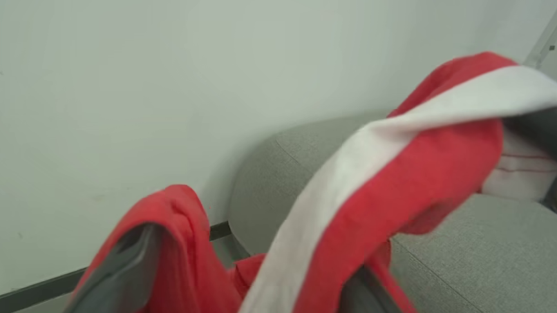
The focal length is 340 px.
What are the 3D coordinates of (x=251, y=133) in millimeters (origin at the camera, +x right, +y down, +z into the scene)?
(-55, -45, 663)

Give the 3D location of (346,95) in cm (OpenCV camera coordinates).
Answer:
(15.0, -13.5, 80.2)

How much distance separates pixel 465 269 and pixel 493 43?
102.4cm

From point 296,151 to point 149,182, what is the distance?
258 millimetres

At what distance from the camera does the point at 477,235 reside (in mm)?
479

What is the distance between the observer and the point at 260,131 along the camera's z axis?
2.229 ft

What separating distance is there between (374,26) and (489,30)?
59.5 centimetres

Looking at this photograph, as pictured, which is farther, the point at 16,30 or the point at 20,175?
the point at 20,175

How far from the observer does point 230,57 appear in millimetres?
538

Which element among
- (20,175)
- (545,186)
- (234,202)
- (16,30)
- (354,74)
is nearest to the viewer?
(545,186)

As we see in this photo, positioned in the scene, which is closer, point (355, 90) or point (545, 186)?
point (545, 186)

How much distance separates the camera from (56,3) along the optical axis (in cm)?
34.3

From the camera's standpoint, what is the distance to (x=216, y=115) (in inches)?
22.83

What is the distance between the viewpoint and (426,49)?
914 millimetres

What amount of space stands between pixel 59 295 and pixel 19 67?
0.408 m

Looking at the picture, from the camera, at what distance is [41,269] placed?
492 millimetres

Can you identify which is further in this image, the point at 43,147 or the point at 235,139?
the point at 235,139

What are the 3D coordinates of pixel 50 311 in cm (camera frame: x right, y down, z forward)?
(-39.2, 26.6, 49.7)

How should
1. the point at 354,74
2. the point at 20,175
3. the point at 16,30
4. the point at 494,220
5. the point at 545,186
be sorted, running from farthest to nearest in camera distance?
1. the point at 354,74
2. the point at 494,220
3. the point at 20,175
4. the point at 16,30
5. the point at 545,186

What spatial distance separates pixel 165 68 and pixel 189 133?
0.405 feet

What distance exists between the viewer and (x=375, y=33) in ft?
2.452

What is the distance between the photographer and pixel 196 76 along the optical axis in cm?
51.2

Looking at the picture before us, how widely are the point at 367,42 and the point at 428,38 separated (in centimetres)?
23.3
